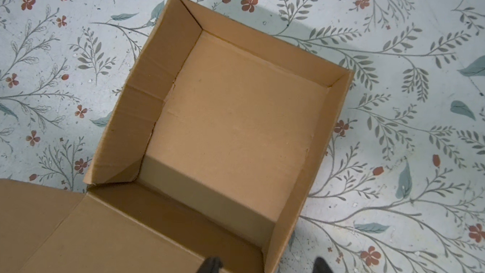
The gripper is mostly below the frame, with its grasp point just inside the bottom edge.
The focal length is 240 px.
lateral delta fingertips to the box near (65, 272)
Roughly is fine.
Approximately 11 cm left.

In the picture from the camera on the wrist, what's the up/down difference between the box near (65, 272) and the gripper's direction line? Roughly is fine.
Looks like 4 cm down.

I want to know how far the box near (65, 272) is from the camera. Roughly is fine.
Roughly 14 cm from the viewpoint.

